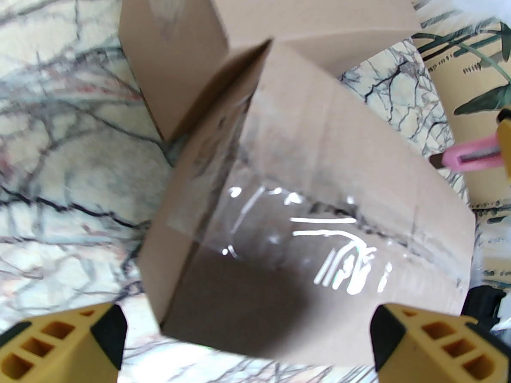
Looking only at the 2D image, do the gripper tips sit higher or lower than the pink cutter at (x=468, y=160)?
lower

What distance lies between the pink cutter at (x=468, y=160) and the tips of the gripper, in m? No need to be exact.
0.21

